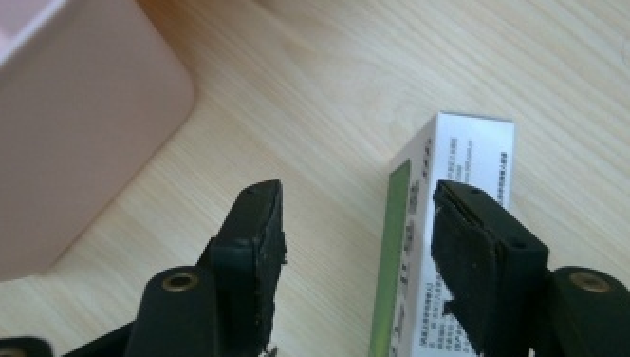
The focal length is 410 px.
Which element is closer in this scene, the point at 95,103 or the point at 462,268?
the point at 462,268

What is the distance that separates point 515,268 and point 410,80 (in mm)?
192

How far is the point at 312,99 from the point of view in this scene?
9.65 inches

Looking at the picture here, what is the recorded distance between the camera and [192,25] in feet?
0.826

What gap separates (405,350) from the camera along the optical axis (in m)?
0.143

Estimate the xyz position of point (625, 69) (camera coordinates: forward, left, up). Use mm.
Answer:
(245, -187, 66)

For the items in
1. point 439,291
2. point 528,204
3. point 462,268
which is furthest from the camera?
point 528,204

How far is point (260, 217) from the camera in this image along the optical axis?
8.4 cm

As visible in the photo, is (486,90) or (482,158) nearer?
(482,158)

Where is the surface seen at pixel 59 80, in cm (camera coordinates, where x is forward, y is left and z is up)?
(13.7, 8.4, 3.2)

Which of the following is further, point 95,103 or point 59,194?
point 59,194

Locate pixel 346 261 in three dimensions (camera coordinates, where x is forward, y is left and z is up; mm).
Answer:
(232, -18, -47)

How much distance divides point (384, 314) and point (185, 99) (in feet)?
0.496

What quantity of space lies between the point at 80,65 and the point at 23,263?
0.120 metres

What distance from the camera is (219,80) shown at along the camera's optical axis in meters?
0.247

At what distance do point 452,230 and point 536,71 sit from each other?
201 millimetres

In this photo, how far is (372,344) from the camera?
0.704 ft

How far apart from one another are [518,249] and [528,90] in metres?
0.207

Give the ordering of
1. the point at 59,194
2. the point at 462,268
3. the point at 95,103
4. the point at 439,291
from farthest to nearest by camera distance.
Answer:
the point at 59,194, the point at 95,103, the point at 439,291, the point at 462,268

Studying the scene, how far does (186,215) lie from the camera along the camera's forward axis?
236 mm

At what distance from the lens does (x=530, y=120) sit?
24.2 cm

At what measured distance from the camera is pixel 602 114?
242mm

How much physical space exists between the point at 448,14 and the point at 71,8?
0.207 meters
